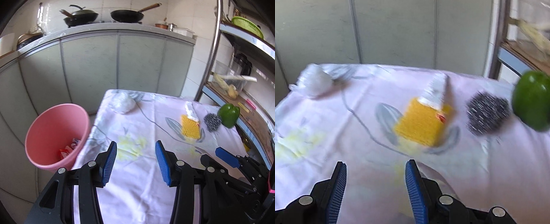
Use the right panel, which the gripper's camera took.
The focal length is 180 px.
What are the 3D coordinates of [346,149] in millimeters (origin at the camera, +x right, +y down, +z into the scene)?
(-83, 48, 216)

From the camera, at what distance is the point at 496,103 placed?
0.230 meters

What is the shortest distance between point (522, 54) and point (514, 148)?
0.288 m

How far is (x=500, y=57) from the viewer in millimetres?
467

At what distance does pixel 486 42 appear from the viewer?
1002mm

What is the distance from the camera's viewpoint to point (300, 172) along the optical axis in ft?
0.598

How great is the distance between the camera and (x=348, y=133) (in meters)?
0.236

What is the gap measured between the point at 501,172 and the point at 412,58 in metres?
0.808

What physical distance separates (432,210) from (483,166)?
6.11 inches

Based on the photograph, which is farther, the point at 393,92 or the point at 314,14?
the point at 314,14

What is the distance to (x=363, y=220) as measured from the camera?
0.495ft

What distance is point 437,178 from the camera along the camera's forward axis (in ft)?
0.632

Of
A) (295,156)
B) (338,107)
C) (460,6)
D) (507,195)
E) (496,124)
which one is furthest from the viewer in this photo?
(460,6)

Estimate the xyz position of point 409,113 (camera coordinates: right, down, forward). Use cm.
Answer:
(-0.4, 0.3, 25.4)

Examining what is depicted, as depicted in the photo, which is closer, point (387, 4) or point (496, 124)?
point (496, 124)

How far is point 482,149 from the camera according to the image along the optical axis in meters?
0.225

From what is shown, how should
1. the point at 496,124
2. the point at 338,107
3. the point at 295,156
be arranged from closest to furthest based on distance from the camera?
1. the point at 295,156
2. the point at 496,124
3. the point at 338,107

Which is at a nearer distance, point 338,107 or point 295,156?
point 295,156

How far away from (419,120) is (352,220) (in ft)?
0.484

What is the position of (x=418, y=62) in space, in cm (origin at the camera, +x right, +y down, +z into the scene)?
(3.8, -26.0, 94.6)

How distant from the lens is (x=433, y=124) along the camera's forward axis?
0.781 ft

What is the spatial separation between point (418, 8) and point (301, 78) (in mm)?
690

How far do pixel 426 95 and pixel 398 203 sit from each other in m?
0.150
